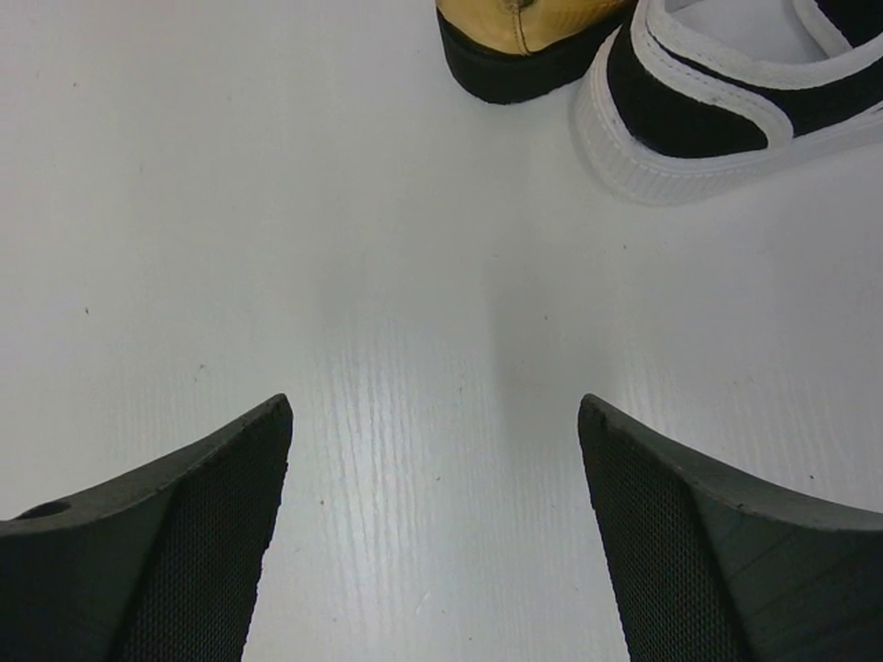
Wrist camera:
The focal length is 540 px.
gap fingertips the sneaker at (712, 95): 13.8 cm.
